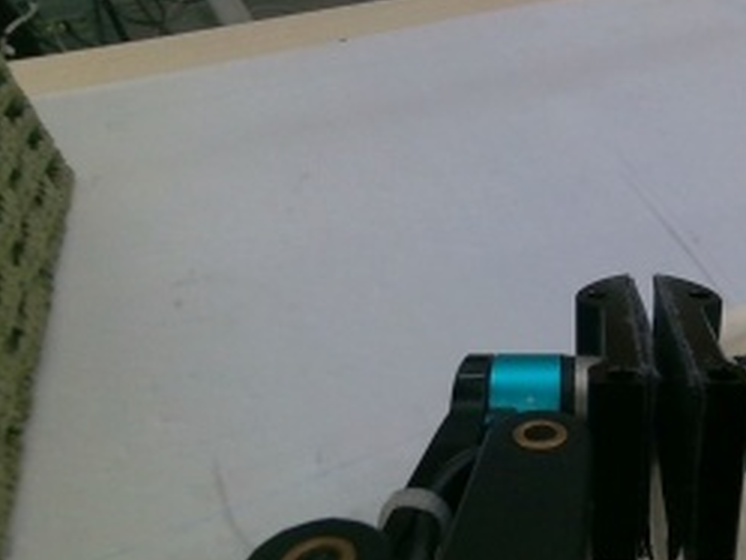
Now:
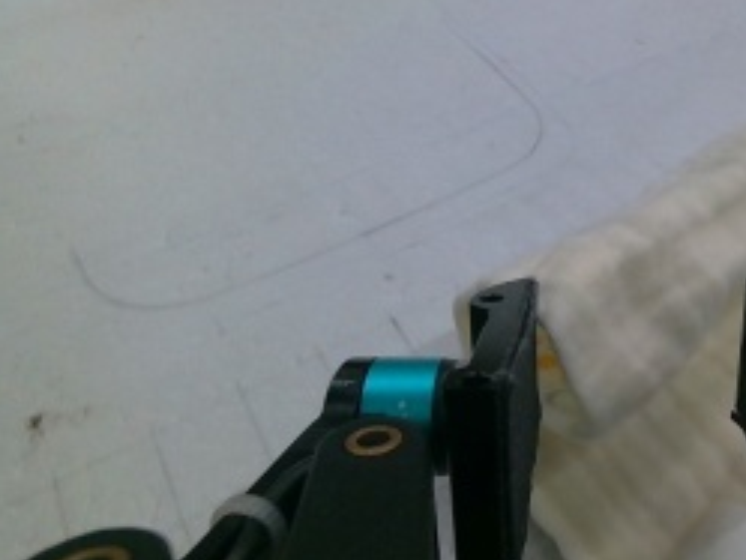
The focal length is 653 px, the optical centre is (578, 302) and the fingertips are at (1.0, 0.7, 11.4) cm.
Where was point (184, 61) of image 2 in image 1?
[349, 210]
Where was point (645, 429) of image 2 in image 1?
out of view
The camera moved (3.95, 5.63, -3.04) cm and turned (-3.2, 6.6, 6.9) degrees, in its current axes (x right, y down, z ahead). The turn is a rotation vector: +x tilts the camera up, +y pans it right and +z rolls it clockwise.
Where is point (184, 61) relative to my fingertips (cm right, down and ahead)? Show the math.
In image 1: (349, 210)
Lens distortion: small
With the camera's turn undone = (349, 210) rotated by (3.2, -6.6, -6.9) degrees = (246, 202)
Disparity in y = 202 - 61 = 141 px
Pixels from centre = 202 - 302 = -100 px
Depth = (focal length · move down - pixels from centre · move ahead) / disparity = (653 · 5.63 - (-100) · (-3.04)) / 141 = (3676.39 - 304) / 141 = 3372.39 / 141 = 23.9 cm
Right of the camera ≈ -14.6 cm
Down from the camera ≈ -9.0 cm
Offset = (right, down, depth) - fingertips = (-14.6, -9.0, 23.9) - (1.0, 0.7, 11.4) = (-15.6, -9.7, 12.5) cm
Would closing now pinch that exact spot? no
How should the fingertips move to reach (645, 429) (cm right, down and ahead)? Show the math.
In image 1: out of view, so can't triangulate
Depth by eye ≈ 14.8 cm
Right of the camera = (x - centre x) · depth / focal length = (645 - 578) · 14.8 / 653 = 1.5 cm
Down from the camera = (y - centre y) · depth / focal length = (429 - 302) · 14.8 / 653 = 2.9 cm
Offset = (right, down, depth) - fingertips = (1.5, 2.9, 14.8) - (1.0, 0.7, 11.4) = (0.5, 2.2, 3.4) cm
Would closing now pinch that exact spot? no
